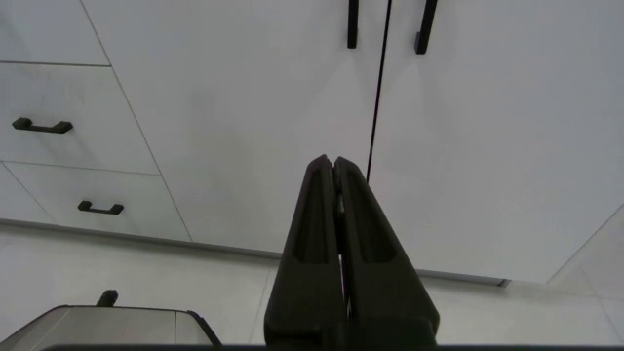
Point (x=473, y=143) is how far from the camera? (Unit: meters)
about 0.426m
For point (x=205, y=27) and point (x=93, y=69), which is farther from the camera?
point (x=93, y=69)
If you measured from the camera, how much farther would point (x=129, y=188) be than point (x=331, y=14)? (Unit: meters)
about 0.289m
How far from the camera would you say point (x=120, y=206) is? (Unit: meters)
about 0.680m
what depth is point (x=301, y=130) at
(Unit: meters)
about 0.462m
